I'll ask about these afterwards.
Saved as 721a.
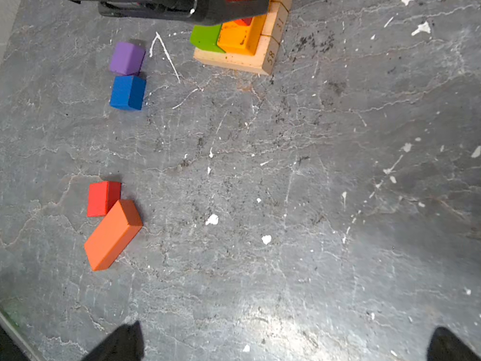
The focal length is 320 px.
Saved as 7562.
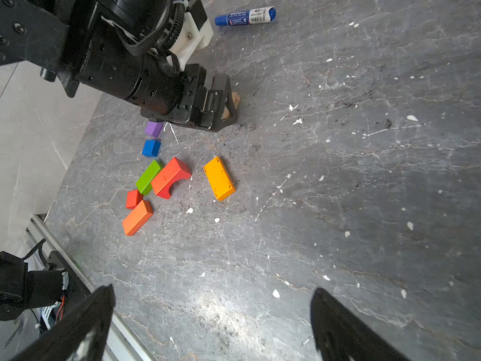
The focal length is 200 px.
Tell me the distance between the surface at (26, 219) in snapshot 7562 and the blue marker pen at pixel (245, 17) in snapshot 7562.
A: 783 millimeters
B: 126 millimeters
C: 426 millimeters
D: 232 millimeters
A
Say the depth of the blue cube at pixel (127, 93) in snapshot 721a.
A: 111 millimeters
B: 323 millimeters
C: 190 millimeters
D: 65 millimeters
B
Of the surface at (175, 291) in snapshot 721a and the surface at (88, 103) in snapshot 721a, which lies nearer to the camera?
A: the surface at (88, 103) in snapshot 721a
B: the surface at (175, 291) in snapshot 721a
B
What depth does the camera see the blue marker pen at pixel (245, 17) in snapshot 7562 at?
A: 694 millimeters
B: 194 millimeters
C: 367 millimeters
C
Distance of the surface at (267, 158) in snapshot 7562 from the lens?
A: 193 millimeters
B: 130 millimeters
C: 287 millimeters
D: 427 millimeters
C
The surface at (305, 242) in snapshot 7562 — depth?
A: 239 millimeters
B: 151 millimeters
A
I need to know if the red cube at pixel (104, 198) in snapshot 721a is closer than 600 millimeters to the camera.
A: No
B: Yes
B
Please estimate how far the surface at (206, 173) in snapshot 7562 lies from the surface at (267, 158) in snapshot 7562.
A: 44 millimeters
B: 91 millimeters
B
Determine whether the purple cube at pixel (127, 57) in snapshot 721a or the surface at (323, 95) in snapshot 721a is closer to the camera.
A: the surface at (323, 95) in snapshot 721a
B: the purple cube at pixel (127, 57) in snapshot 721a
A
